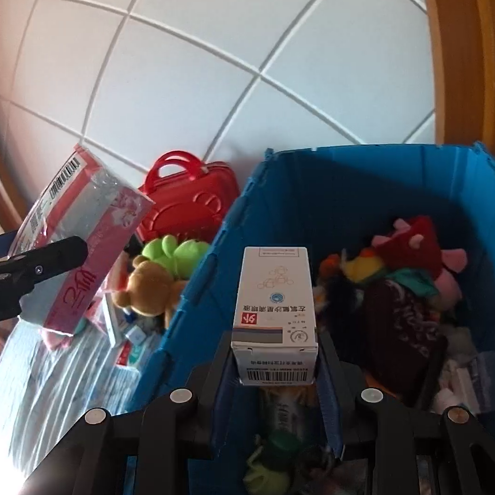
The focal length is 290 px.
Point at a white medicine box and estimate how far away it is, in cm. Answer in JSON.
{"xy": [273, 343], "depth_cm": 10.3}
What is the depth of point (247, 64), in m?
0.619
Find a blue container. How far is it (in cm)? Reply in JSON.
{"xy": [299, 200], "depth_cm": 58.0}
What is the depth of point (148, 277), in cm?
57.5
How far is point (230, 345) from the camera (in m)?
0.104
